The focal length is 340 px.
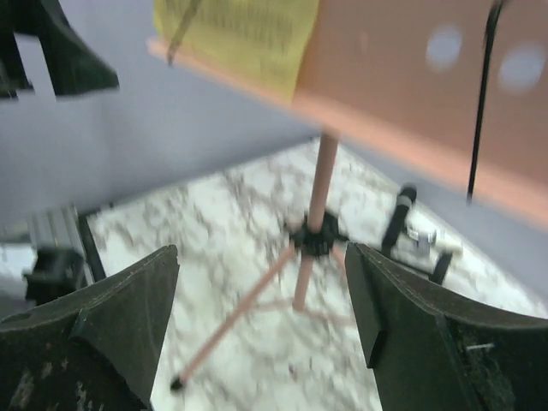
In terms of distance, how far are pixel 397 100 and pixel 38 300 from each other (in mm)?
551

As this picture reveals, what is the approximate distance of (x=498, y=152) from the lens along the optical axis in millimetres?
195

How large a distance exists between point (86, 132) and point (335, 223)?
0.561 meters

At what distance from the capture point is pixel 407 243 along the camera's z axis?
2.469 feet

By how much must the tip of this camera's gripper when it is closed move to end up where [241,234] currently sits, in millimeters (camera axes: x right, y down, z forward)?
(-73, 38, 597)

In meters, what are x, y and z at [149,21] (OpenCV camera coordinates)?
(-0.240, -0.351, 0.626)

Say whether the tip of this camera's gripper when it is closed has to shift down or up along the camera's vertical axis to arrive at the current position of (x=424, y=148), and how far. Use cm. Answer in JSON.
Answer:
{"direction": "up", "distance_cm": 5.8}

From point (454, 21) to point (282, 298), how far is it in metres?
0.539

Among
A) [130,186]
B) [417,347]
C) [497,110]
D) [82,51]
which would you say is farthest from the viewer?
[130,186]

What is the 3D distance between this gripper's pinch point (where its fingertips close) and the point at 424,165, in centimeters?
12.3

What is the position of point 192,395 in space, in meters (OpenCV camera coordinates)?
(-0.131, 0.289, 0.514)

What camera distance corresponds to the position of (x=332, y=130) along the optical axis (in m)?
0.239

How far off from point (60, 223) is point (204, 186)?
33.0cm

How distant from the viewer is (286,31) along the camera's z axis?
0.815 feet

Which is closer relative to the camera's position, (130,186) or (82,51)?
(82,51)

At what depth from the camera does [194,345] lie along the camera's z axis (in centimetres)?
56.7

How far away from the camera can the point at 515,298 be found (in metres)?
0.664

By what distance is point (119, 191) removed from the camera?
0.826 metres

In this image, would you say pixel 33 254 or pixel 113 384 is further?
pixel 33 254

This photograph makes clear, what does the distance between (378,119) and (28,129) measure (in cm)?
67.6

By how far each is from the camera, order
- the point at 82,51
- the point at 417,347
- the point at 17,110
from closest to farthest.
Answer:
the point at 417,347
the point at 82,51
the point at 17,110

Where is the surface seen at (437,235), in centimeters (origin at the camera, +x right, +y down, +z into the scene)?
(37.4, 6.5, 77.5)

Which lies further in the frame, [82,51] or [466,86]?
[82,51]

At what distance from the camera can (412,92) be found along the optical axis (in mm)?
214

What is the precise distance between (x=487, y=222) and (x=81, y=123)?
0.878m

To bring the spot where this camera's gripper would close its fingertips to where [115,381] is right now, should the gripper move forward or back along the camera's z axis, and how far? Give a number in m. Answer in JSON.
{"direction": "back", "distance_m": 0.057}

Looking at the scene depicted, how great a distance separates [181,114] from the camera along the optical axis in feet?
2.584
